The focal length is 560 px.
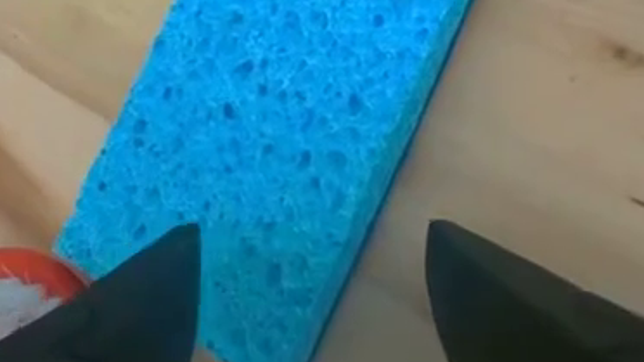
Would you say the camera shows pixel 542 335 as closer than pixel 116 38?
Yes

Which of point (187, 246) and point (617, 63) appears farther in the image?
point (617, 63)

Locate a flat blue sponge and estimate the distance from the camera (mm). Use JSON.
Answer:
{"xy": [279, 101], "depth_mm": 117}

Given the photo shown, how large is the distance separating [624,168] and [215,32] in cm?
8.7

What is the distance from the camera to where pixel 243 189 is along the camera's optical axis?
0.380 feet

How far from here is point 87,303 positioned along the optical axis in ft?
0.223

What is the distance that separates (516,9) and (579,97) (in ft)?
0.075

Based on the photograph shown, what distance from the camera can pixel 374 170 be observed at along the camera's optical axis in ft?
0.362

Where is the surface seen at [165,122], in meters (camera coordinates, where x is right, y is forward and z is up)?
(-0.035, 0.123, 0.013)

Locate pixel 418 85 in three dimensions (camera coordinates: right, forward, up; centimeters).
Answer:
(1.9, 11.2, 1.9)

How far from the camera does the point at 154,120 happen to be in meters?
0.124

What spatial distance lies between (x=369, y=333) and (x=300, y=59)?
0.058 meters

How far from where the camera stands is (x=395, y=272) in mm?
119

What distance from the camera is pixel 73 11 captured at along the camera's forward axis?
155mm

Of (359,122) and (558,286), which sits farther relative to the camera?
(359,122)

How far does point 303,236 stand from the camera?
111 millimetres

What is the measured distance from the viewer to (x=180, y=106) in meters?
0.123

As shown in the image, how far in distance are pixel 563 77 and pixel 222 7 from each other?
0.074 meters
